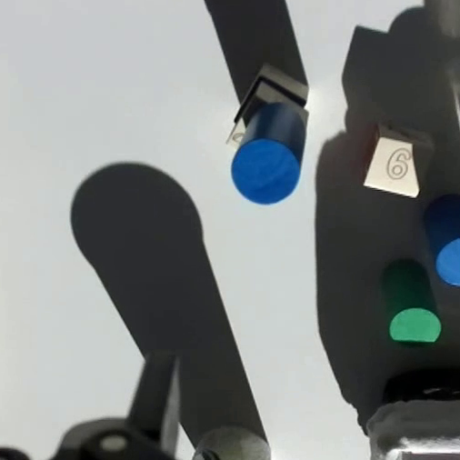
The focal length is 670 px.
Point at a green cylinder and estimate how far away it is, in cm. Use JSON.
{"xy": [410, 302], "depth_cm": 37.9}
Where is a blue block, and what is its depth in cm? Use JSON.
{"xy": [458, 245], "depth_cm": 34.8}
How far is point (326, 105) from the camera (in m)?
0.378
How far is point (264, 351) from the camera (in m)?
0.476
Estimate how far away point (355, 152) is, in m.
0.390
